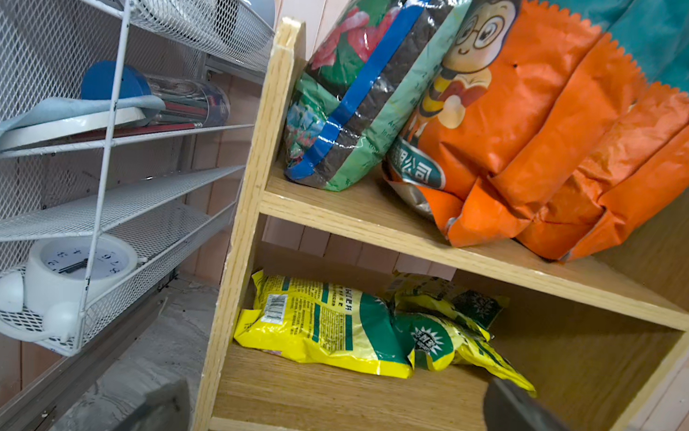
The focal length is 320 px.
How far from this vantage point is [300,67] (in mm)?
188

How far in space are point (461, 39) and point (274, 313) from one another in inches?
8.89

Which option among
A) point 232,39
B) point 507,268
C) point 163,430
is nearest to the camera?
point 163,430

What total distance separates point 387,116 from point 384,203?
0.054m

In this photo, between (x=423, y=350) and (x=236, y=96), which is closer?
(x=423, y=350)

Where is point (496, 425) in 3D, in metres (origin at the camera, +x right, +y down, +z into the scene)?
(0.041, 0.053, 0.087)

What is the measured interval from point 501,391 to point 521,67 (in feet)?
0.444

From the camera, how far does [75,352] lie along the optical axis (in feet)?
0.838

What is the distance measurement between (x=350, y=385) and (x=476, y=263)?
0.152 metres

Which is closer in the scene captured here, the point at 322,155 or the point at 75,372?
the point at 322,155

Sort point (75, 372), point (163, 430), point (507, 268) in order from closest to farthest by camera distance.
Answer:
point (163, 430) < point (507, 268) < point (75, 372)

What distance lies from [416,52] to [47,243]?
0.361m

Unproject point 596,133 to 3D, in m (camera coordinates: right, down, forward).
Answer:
(0.124, -0.038, 0.159)

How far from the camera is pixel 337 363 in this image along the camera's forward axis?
253mm

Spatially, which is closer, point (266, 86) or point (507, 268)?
point (266, 86)

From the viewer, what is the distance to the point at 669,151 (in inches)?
7.80

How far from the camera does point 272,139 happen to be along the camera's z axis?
0.149 m

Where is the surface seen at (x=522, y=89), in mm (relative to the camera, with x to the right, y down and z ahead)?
(85, -56, 153)

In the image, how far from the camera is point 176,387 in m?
0.090

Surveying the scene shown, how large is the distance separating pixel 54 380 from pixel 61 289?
0.190 meters

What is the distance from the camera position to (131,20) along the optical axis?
0.607 feet

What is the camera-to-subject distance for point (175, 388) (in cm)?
8.8

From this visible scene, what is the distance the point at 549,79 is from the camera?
0.490 ft
